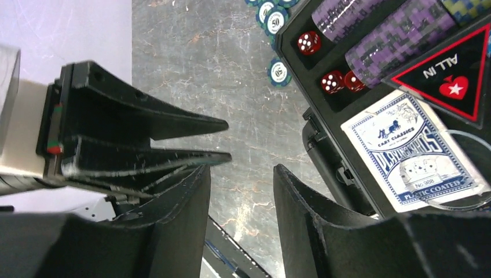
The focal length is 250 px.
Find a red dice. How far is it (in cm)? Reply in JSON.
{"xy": [309, 40], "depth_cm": 25.2}
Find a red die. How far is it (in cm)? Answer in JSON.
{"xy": [331, 81], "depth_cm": 24.3}
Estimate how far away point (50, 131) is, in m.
0.150
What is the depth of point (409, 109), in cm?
19.2
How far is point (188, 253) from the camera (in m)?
0.086
